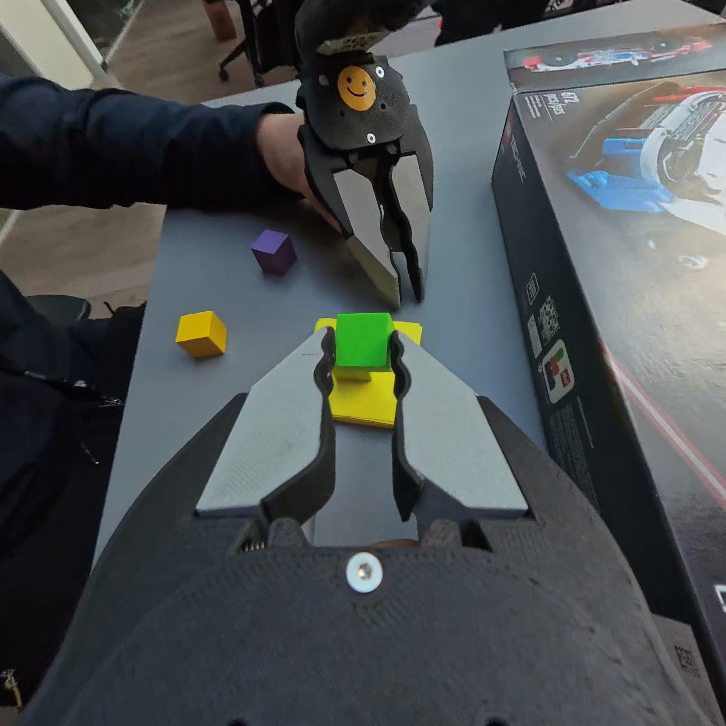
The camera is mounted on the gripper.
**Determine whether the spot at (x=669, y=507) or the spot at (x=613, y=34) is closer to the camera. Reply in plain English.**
Closer: the spot at (x=669, y=507)

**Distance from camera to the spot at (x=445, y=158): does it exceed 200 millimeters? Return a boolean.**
true

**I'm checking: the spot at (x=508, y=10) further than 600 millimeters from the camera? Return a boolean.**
true

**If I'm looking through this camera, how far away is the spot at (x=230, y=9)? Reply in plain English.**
Its depth is about 3190 millimeters.

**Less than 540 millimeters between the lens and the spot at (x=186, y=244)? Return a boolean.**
true

